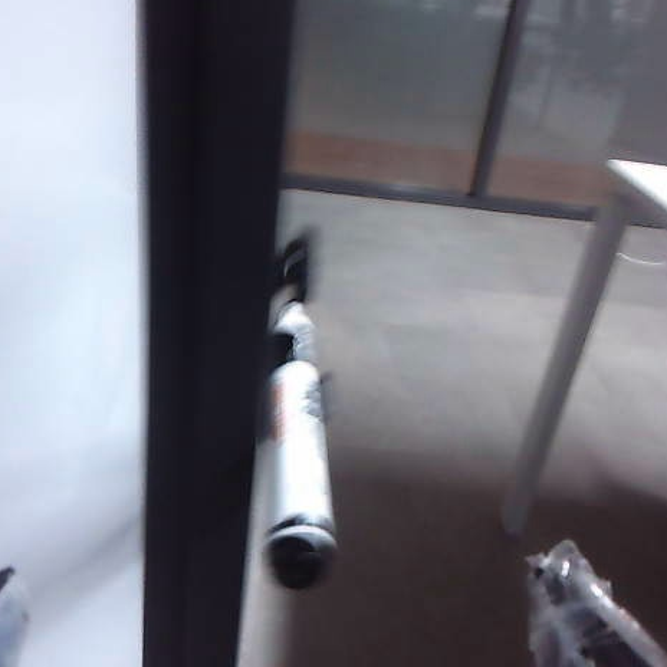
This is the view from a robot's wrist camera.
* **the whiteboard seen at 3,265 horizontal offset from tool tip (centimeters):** left 8.5
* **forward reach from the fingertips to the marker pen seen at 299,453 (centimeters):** 7.2
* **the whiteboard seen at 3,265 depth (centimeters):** 18.0
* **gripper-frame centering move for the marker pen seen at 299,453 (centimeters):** left 0.4 and down 4.4
